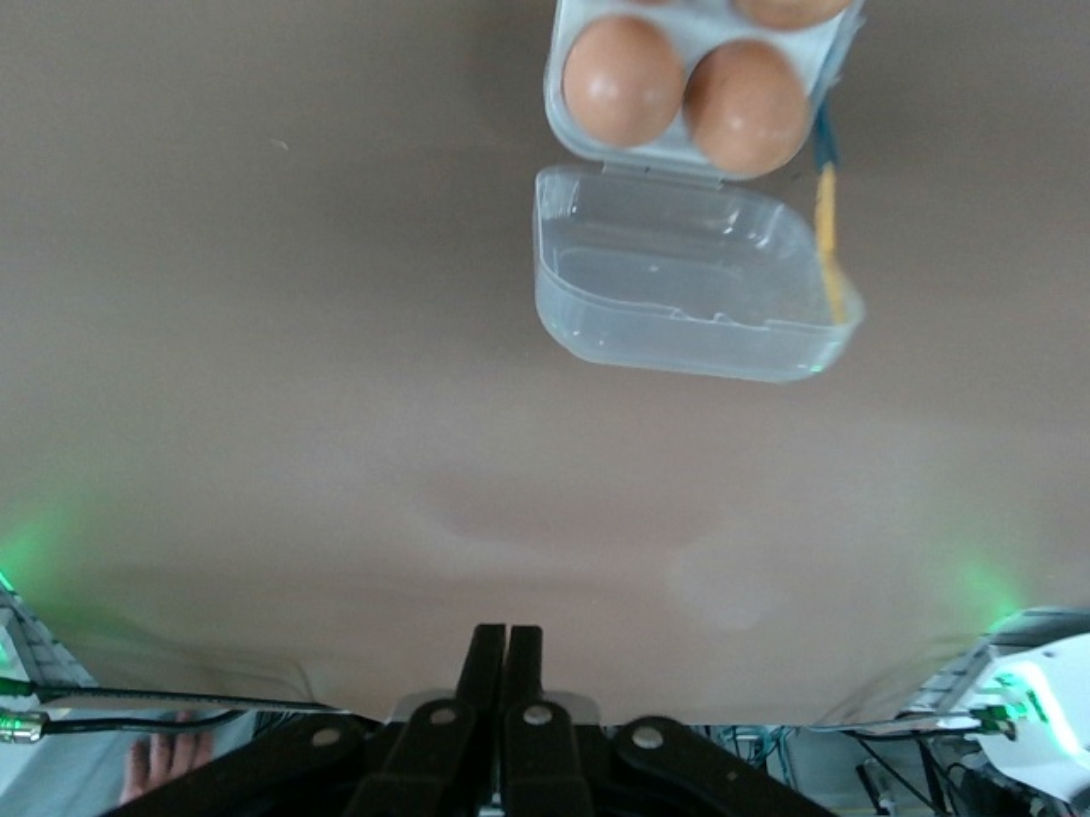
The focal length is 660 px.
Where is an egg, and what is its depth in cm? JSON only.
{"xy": [622, 80], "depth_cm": 22.7}
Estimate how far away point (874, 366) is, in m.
0.382
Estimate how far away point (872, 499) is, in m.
0.467
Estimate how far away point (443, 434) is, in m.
0.405
